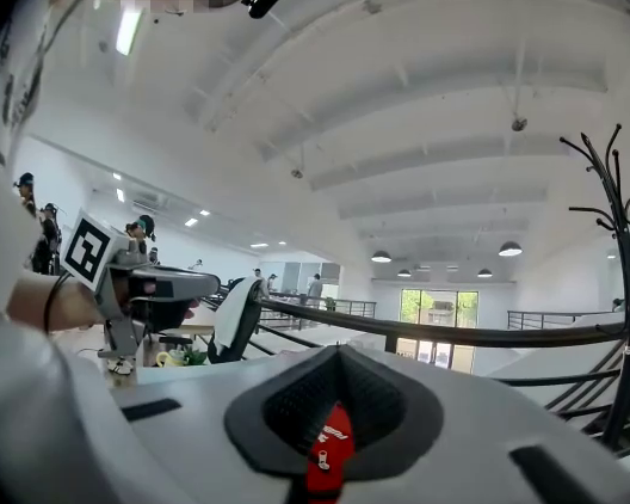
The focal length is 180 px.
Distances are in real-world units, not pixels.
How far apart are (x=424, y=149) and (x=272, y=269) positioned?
701.4 centimetres

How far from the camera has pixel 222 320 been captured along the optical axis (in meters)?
1.090

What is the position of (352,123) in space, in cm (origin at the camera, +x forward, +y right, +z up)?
(241.1, 53.6, 200.6)

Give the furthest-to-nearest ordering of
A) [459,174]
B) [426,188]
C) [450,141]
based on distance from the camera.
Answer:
[426,188], [459,174], [450,141]

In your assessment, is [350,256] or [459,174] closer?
[459,174]

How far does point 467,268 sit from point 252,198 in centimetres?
758.3

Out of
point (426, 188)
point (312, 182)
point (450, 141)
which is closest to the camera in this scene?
point (450, 141)

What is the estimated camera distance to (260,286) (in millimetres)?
1270

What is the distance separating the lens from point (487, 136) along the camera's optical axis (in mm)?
1853

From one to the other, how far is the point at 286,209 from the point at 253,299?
3.360 meters

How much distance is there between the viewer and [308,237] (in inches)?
190.37

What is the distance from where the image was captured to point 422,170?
3131 mm

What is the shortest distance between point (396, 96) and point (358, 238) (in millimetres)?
5066

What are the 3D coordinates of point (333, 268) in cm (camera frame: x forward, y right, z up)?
(665.2, 68.8, -60.4)

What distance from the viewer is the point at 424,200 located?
159.58 inches

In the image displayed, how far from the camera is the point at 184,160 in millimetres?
2471

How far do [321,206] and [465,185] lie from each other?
374.4cm

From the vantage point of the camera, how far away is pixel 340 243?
5.836 meters

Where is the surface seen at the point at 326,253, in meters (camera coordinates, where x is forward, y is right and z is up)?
(5.421, 0.341, -0.053)

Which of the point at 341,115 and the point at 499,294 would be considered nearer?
the point at 341,115

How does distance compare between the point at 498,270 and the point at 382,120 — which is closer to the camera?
the point at 382,120

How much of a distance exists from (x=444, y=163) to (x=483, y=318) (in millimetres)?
6713

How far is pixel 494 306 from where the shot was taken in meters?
4.929
